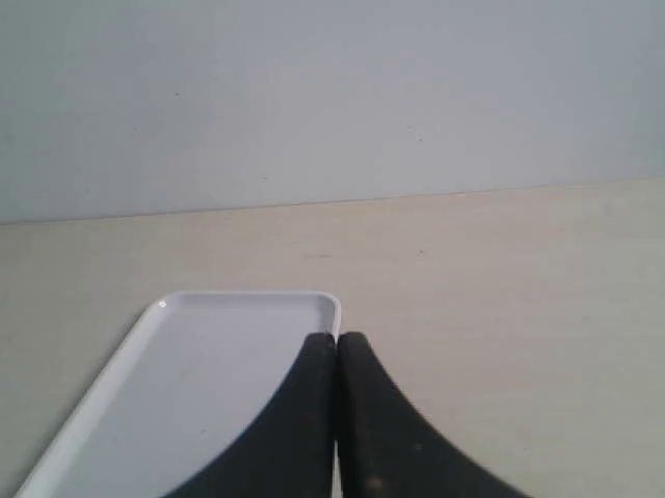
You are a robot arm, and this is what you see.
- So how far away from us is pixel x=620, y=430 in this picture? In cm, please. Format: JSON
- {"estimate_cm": 35.7}
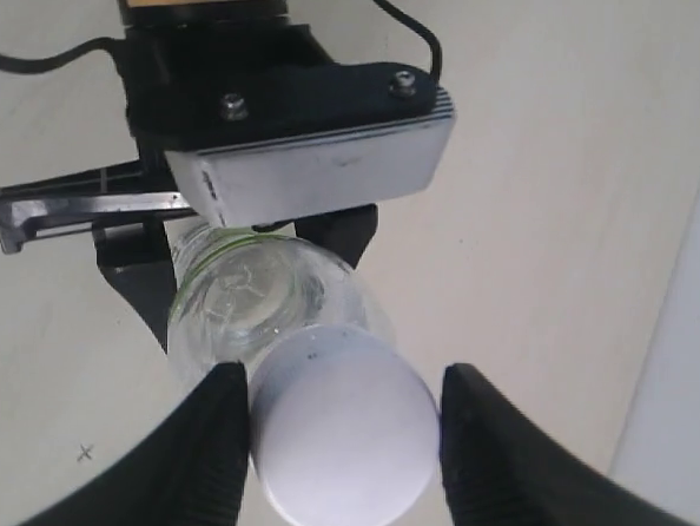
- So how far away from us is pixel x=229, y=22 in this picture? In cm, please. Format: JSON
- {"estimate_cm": 17.9}
